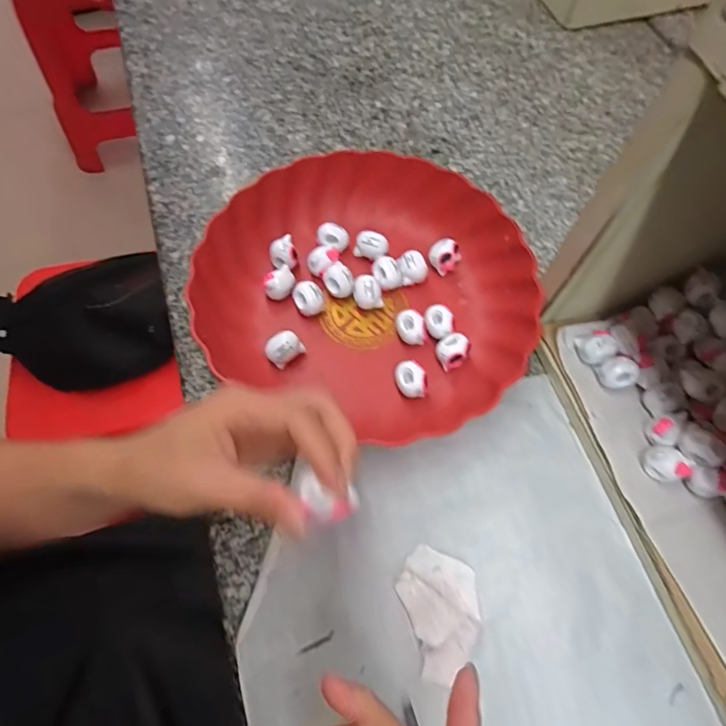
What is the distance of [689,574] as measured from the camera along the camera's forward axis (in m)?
0.30

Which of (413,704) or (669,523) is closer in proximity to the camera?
(413,704)

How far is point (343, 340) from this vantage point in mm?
374

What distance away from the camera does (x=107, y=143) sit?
1.53 metres

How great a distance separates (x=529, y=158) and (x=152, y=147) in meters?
0.36

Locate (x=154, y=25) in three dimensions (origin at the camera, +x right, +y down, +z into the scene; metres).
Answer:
(-0.239, -0.387, 0.556)

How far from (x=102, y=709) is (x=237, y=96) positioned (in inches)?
20.95

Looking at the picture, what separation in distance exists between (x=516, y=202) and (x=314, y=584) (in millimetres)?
362

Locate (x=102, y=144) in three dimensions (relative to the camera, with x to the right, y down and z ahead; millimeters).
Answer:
(-828, -694, 1543)

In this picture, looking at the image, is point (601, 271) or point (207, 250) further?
point (207, 250)

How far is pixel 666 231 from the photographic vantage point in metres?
0.35

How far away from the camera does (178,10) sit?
0.57 meters

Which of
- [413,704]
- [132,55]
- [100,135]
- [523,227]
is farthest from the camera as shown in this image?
[100,135]

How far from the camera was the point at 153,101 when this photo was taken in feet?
1.62

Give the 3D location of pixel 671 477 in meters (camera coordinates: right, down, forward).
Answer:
(0.196, 0.073, 0.308)

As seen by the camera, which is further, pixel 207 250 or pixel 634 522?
pixel 207 250

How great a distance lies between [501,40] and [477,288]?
1.193ft

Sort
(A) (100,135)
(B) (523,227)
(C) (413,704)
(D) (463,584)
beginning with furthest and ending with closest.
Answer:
(A) (100,135), (B) (523,227), (D) (463,584), (C) (413,704)

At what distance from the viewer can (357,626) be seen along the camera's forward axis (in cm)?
28.8

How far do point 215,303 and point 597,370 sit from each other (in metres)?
0.28

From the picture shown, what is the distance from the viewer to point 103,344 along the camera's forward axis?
63.1 cm

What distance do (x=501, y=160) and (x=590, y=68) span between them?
19.2 centimetres

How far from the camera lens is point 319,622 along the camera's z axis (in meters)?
0.29
